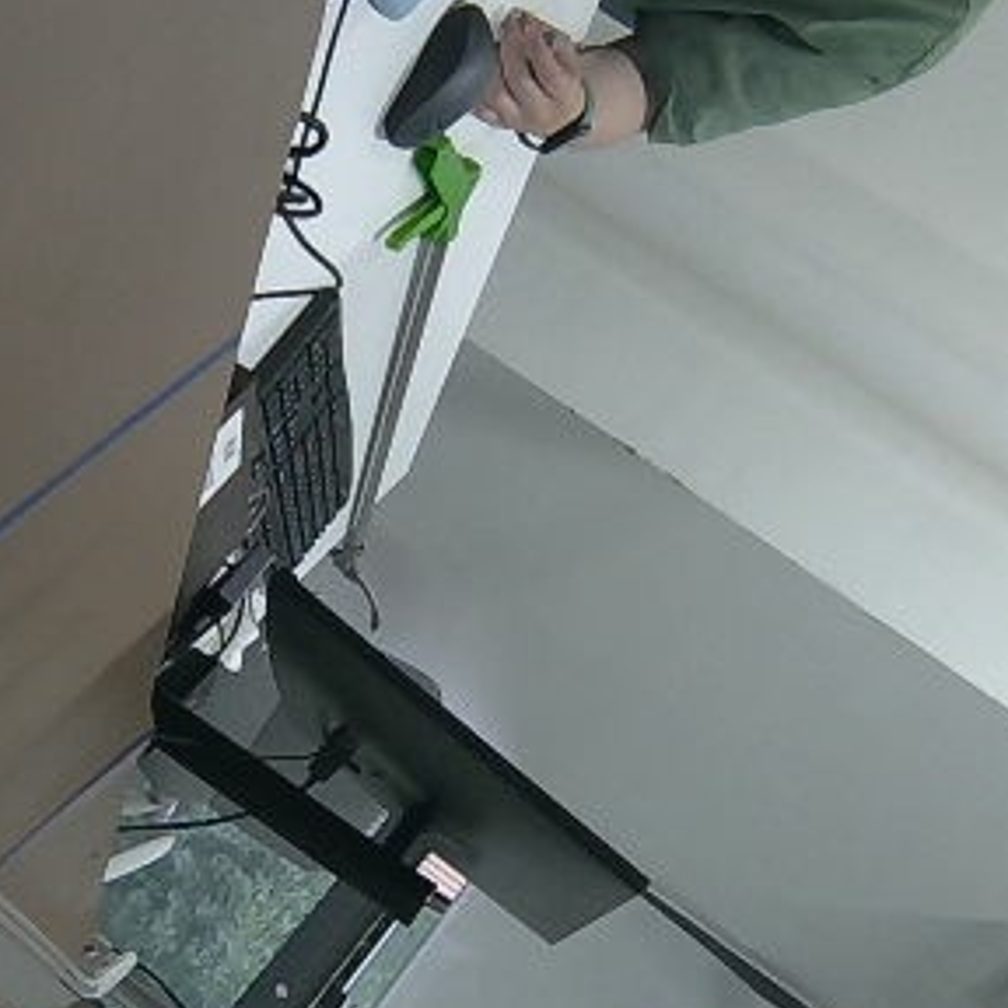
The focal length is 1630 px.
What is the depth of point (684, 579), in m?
2.530
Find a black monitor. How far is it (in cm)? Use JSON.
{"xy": [456, 799], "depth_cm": 117.6}
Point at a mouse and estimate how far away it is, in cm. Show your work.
Location: (456, 61)
Opposite edges: (407, 147), (485, 14)
Apparent span = √((485 - 407)² + (147 - 14)²) = 154 px
Physical span ≈ 10.2 cm
Distance = focal length · physical span / apparent span = 1630 · 10.2 / 154 = 108.0 cm
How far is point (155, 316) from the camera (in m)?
0.734
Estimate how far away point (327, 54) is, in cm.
97.1
